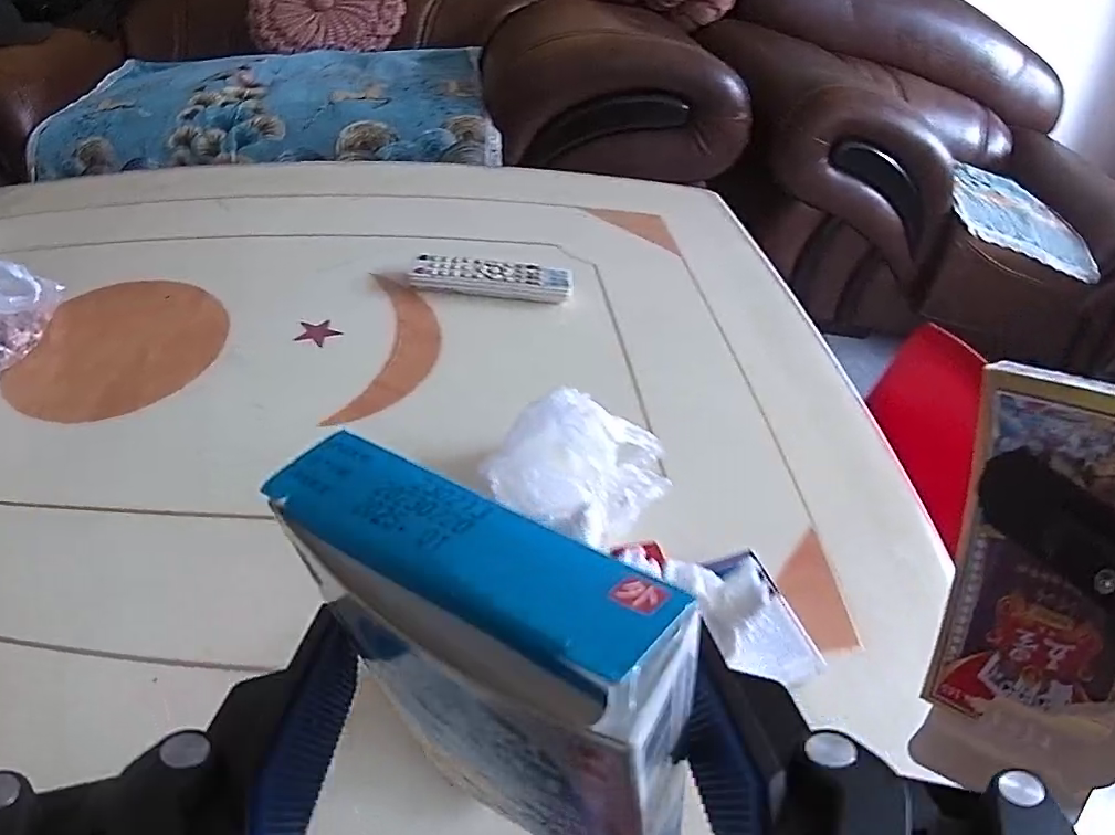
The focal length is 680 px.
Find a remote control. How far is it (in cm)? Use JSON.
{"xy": [490, 277], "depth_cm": 57.3}
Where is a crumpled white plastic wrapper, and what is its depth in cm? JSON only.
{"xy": [580, 463], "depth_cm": 37.6}
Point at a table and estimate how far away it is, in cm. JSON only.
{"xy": [125, 562], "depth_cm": 35.0}
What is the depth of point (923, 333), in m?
0.66
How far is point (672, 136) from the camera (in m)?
1.14
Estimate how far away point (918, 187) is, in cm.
122.0
